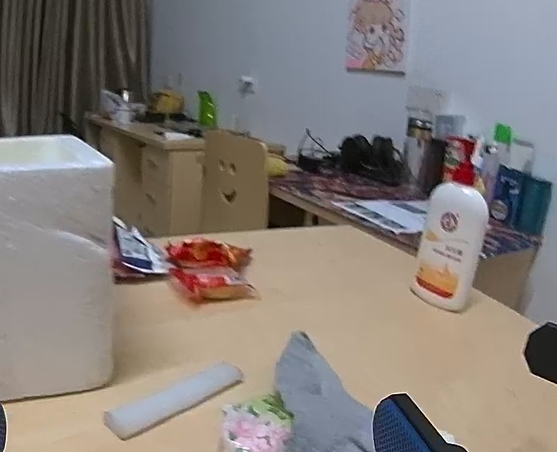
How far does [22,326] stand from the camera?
230 mm

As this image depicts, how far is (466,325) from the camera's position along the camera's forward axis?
1.525 feet

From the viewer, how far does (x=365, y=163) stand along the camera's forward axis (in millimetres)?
1344

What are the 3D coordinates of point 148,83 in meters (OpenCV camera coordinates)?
(-1.049, -1.222, 3.473)

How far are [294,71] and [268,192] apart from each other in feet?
3.449

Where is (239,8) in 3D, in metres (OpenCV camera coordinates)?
(-0.164, -1.194, 2.208)

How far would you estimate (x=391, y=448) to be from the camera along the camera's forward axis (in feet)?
0.318

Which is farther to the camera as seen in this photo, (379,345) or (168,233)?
(168,233)

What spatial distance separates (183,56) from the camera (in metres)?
2.860

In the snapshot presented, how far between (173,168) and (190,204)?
0.173 m

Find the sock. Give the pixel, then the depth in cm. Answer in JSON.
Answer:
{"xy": [321, 428], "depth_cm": 23.5}

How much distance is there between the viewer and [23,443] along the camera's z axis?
210mm

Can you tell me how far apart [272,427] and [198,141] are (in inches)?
63.95

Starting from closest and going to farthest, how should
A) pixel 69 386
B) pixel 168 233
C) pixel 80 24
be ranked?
pixel 69 386, pixel 168 233, pixel 80 24

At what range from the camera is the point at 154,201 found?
1.885 metres

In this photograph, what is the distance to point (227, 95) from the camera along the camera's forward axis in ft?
7.918

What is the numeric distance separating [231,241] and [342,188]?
1.888 feet

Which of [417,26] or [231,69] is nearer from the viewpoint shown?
[417,26]
